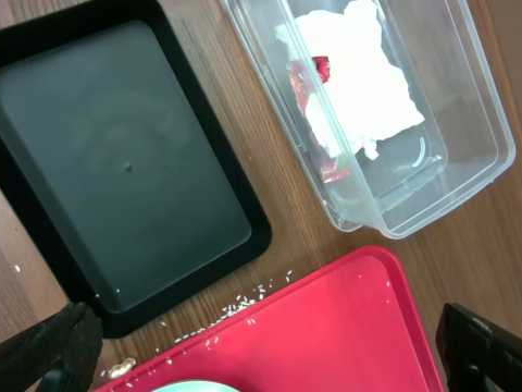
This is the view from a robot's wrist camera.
Question: Can you tell how far the black tray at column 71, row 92 is from the camera?
(1) 49.5 cm
(2) 21.7 cm
(3) 32.8 cm
(4) 74.8 cm
Answer: (3)

Question: Quick one: in the hand's frame, is the black tray up or down from the tool line, and how far? Answer in centimetres.
Answer: Up: 1.6 cm

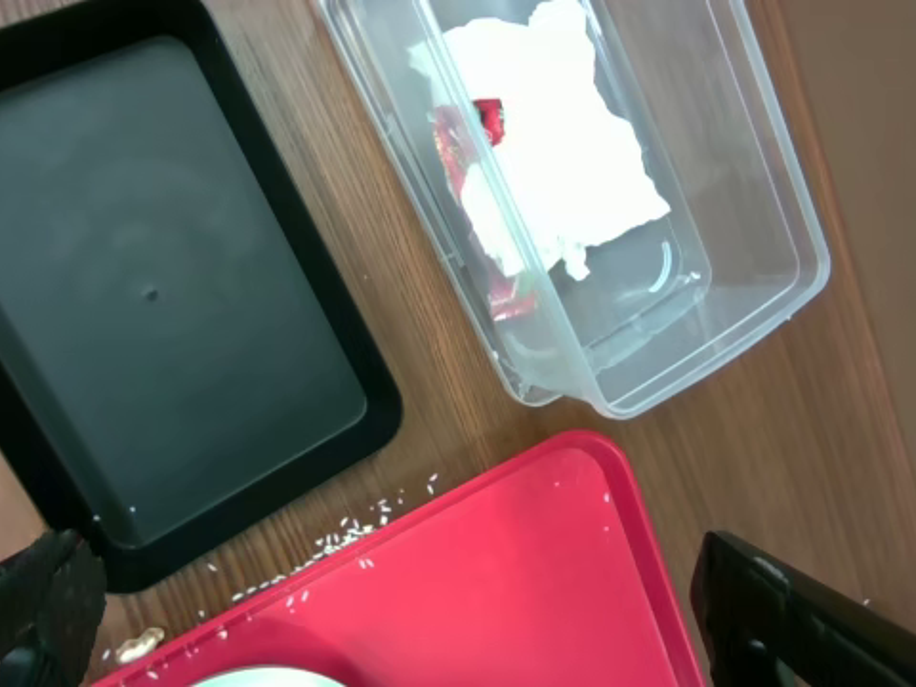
Question: Can you tell how far the black tray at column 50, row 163 is from the camera?
(1) 55.3 cm
(2) 93.1 cm
(3) 32.8 cm
Answer: (3)

Question: Quick one: in the hand's frame, is the black tray up or down from the tool line, and how far? Answer in centimetres.
Answer: Up: 1.5 cm

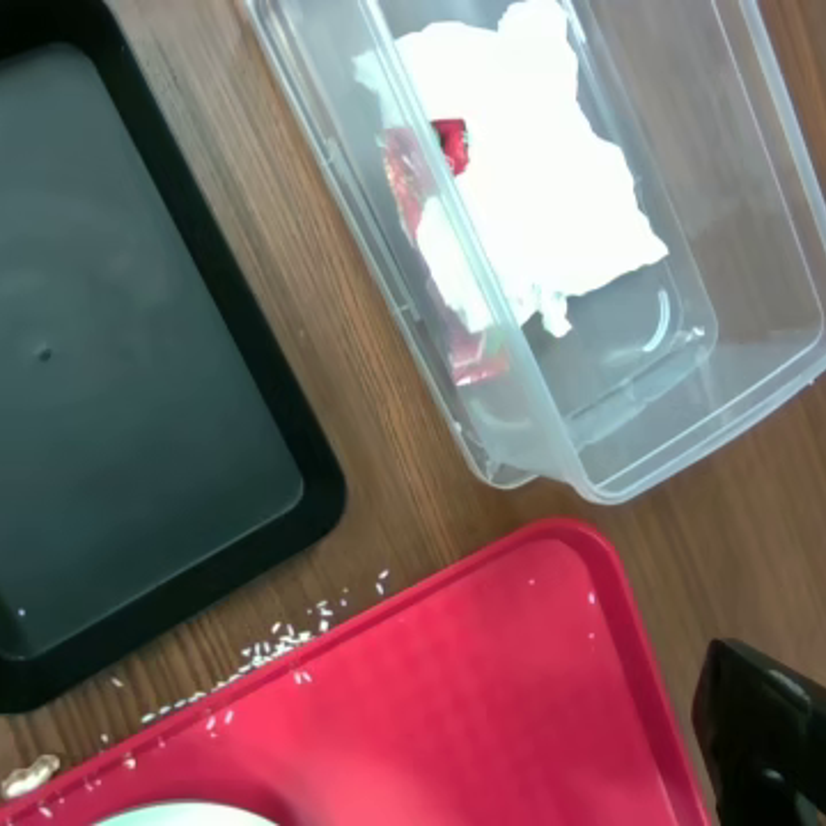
Question: Can you tell how far the red serving tray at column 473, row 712 is from the camera?
(1) 82.6 cm
(2) 41.7 cm
Answer: (2)

Question: Quick one: in the hand's frame, is the red serving tray up or down from the tool line, and how far?
(1) up: 26.1 cm
(2) down: 26.1 cm
Answer: (2)

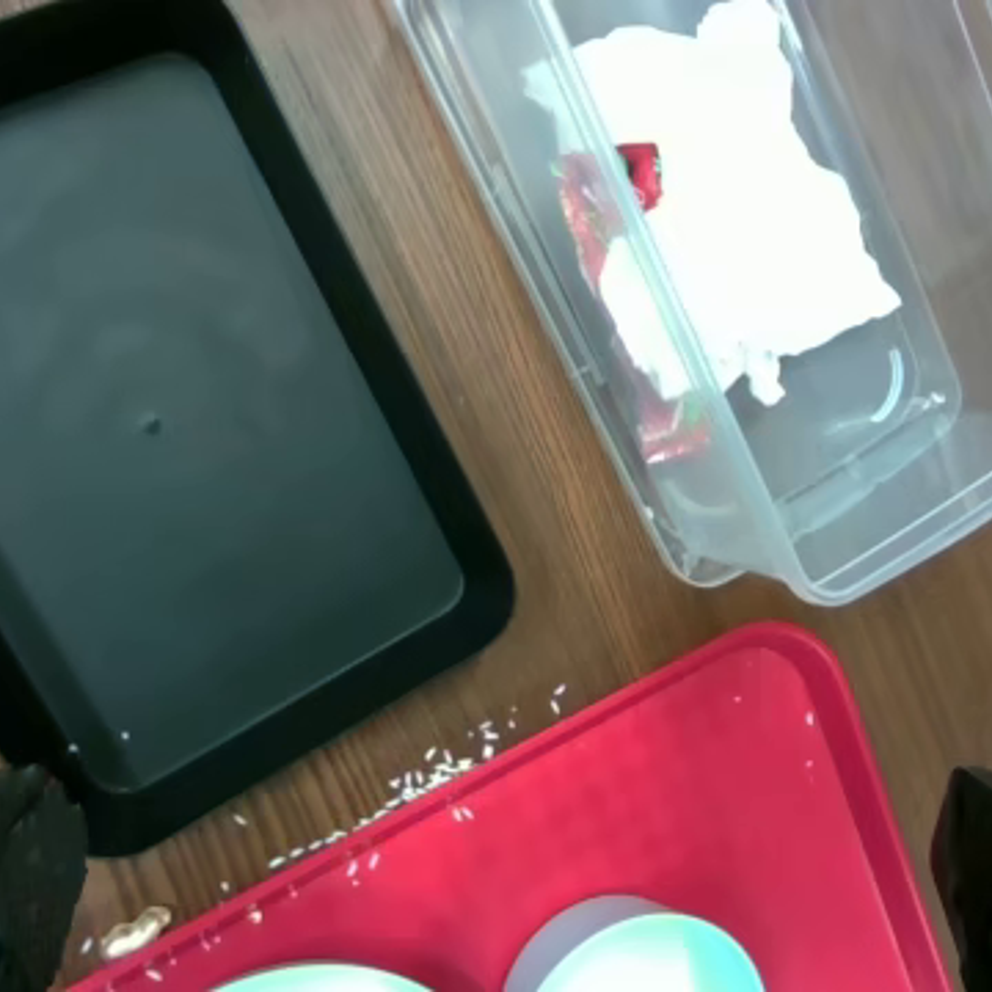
Question: Can you tell how far the black tray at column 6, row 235 is from the camera?
(1) 32.8 cm
(2) 60.7 cm
Answer: (1)

Question: Quick one: in the hand's frame, is the black tray up or down from the tool line, and how far? Answer in centimetres.
Answer: Up: 1.5 cm

